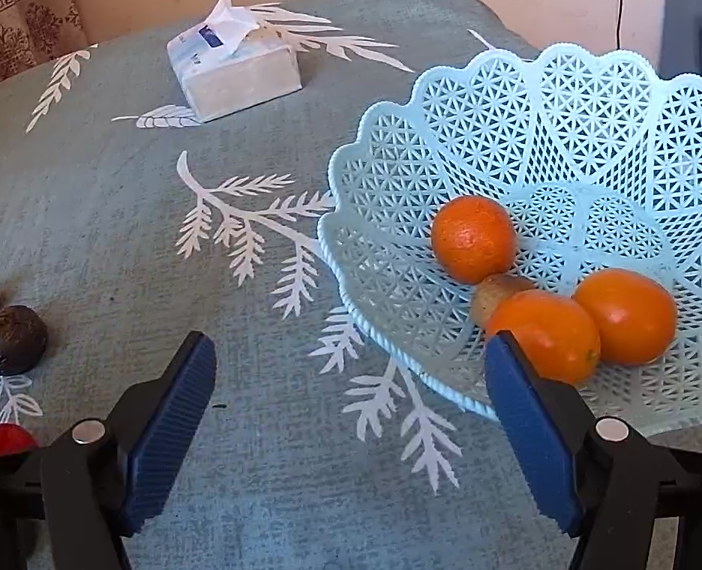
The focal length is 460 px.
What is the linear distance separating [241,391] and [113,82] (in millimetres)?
409

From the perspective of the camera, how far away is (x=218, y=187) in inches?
10.74

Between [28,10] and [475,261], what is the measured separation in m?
1.19

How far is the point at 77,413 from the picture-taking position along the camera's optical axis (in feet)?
0.58

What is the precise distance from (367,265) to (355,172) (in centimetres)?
5.2

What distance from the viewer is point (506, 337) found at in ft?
0.36

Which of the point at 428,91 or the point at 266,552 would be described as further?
the point at 428,91

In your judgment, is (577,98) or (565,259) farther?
(577,98)

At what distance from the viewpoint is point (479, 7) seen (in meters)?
0.44

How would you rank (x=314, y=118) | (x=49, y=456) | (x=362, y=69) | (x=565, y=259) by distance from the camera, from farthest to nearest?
(x=362, y=69) > (x=314, y=118) > (x=565, y=259) > (x=49, y=456)

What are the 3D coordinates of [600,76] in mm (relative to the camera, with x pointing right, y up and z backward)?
(142, 112, -212)

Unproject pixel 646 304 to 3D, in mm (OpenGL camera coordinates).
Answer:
(105, -10, -141)

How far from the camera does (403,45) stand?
396mm

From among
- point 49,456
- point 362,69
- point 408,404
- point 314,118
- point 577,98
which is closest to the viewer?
point 49,456

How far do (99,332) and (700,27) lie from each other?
5.057 feet

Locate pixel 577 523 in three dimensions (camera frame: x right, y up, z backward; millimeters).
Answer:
(37, -41, -63)

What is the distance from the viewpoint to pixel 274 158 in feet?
0.95

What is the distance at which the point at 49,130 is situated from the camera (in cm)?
37.3

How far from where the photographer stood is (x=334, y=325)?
0.654ft

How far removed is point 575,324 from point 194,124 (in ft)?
1.02

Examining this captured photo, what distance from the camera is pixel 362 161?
0.677 feet

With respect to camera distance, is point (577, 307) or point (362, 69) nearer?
point (577, 307)

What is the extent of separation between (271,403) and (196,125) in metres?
0.25
